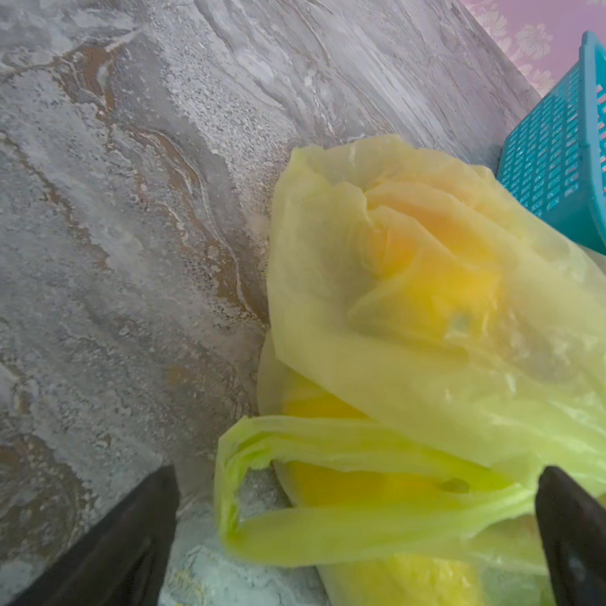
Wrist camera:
Which way, left or right, should the basket @ x=600, y=182 be dragged across the image to reach the bag @ x=461, y=359? left
In the image, to move the basket @ x=600, y=182 to the bag @ x=461, y=359, is the direction down or up? down
Okay, so there's the basket @ x=600, y=182. Is the bag @ x=461, y=359 closer to the camera than that, or farther? closer
